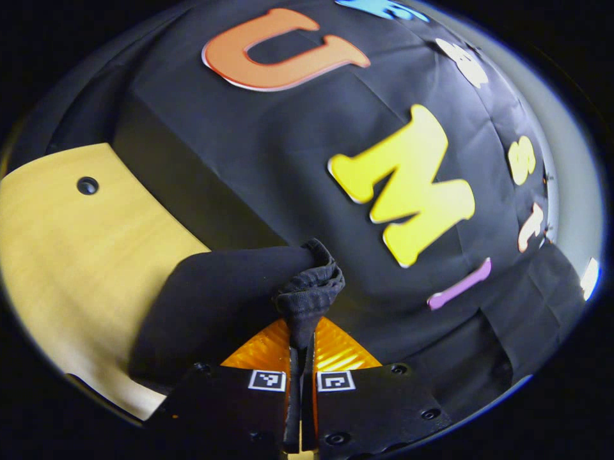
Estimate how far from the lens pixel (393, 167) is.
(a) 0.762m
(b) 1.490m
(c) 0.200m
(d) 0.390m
d
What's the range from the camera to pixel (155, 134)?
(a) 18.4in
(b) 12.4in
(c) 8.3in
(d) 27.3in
b
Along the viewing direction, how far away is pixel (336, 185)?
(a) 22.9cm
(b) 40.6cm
b
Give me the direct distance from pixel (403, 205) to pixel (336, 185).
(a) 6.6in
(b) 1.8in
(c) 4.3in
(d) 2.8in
a
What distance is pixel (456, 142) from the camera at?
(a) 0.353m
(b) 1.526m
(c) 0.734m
a
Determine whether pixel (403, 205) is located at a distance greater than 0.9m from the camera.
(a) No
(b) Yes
a
